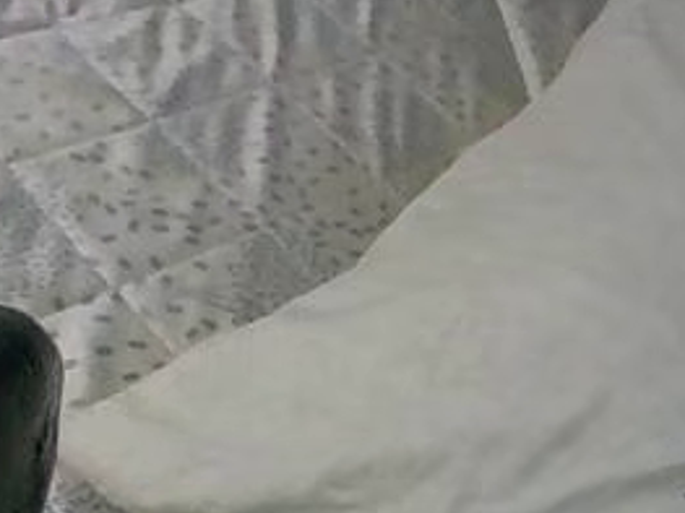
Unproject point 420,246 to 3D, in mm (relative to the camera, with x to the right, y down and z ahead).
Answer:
(35, -4, 476)

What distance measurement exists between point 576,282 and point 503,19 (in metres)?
0.464

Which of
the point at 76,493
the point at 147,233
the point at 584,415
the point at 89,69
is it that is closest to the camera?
the point at 584,415

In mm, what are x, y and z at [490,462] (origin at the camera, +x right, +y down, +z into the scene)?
(55, 76, 388)

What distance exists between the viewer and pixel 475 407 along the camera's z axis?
1.307 ft

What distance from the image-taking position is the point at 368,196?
0.658 m

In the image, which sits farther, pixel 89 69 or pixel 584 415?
pixel 89 69

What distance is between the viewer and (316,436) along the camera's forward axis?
1.320ft

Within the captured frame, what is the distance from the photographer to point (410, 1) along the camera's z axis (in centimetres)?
82.7

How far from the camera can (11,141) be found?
1.969ft

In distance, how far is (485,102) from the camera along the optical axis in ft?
2.517

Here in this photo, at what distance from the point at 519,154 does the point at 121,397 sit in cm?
22.9

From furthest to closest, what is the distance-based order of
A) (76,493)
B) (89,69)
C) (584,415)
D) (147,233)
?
1. (89,69)
2. (147,233)
3. (76,493)
4. (584,415)

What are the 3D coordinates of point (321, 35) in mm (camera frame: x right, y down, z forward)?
(-14, -156, 762)

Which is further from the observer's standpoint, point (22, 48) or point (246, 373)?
point (22, 48)

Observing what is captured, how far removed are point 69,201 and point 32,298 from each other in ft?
0.241

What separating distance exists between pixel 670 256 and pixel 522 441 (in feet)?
0.372

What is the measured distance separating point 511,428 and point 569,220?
4.50 inches

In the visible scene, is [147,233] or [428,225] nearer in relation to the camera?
[428,225]

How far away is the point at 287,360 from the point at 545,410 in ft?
0.342

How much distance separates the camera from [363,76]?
74.3 cm

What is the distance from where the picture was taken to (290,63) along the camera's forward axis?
0.729 meters

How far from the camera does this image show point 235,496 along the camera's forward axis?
39.7cm
